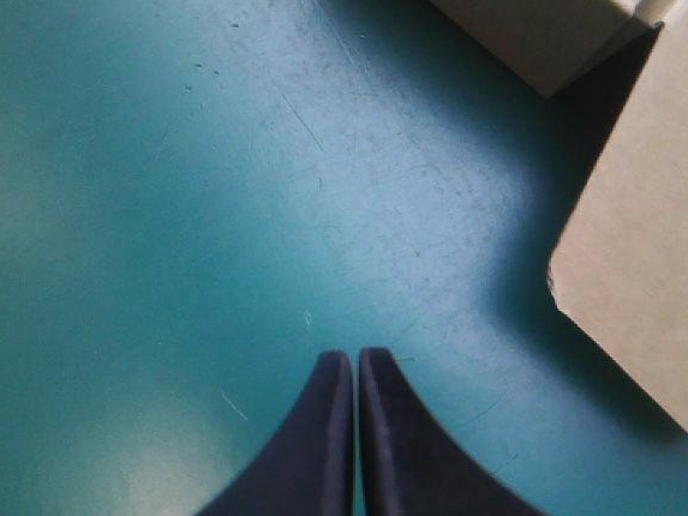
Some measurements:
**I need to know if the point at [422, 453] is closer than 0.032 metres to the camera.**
nope

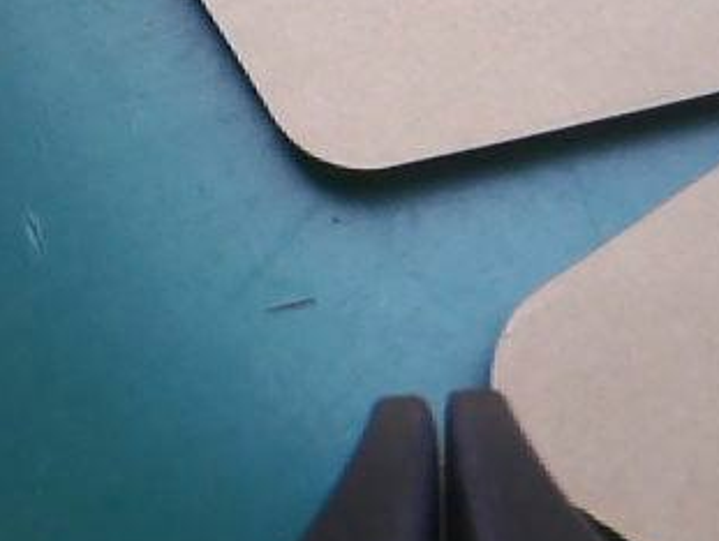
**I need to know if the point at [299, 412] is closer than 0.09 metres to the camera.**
nope

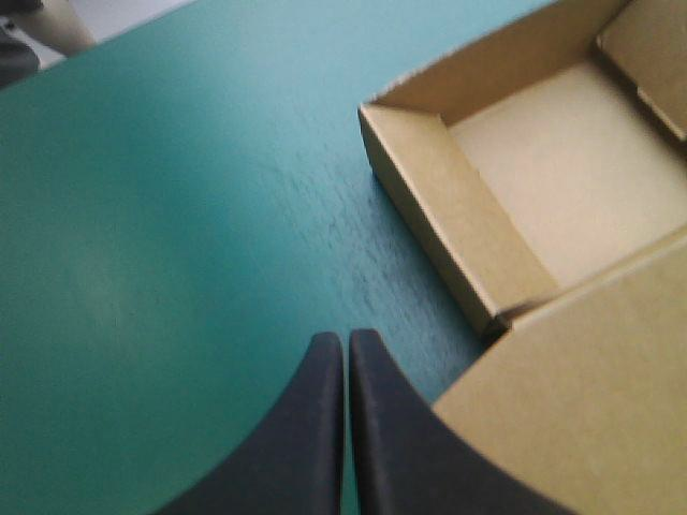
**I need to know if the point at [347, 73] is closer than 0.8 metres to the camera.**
yep

